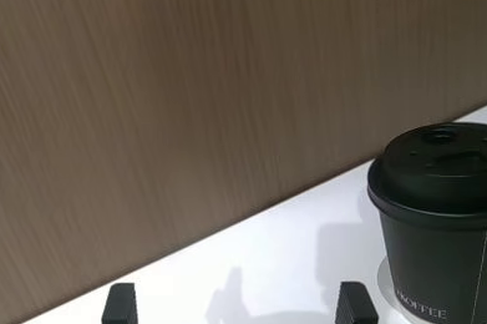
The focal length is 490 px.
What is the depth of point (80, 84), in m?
0.333
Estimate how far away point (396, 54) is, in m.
0.453
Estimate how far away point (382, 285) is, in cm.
33.1
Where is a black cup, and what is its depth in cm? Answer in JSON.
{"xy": [460, 190], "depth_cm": 22.6}
